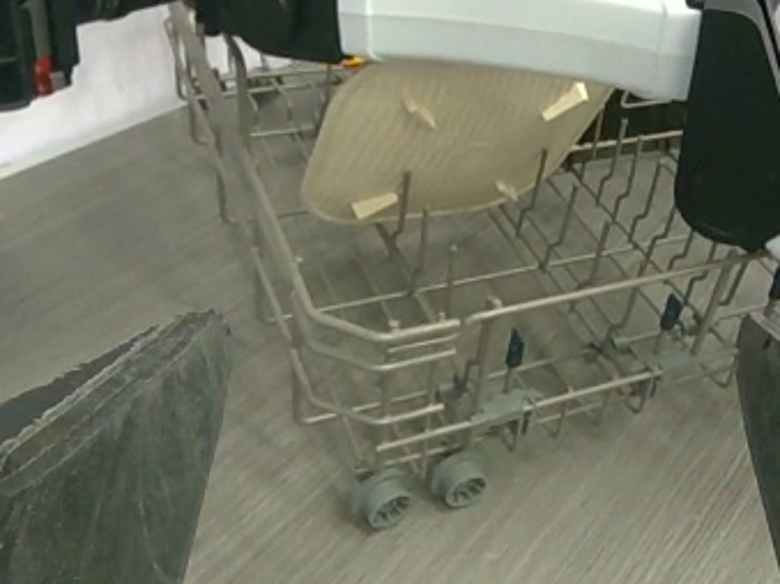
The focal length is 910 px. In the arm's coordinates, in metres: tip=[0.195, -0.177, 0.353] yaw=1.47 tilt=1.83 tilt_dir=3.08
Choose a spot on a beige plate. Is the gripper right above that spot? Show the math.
Beige plate: pixel (431, 134)
Where the gripper would land: below the image
Offset right in the image ≈ -0.009 m
Offset up in the image ≈ 0.367 m
Image right, in the arm's axes = (cos(yaw), sin(yaw)) = (cos(1.47), sin(1.47)) = (0.101, 0.995)
Image up, in the arm's axes = (-sin(yaw), cos(yaw)) = (-0.995, 0.101)
Move = offset right × image right + offset up × image up = -0.009 × (0.101, 0.995) + 0.367 × (-0.995, 0.101) = (-0.366, 0.028) m
Goal = tip + move = (0.195, -0.177) + (-0.366, 0.028) = (-0.171, -0.149) m
Length of the move = √((-0.366)² + 0.028²) = 0.367 m
Lined up (within 0.02 m)? 0.367 ≥ 0.02, so no
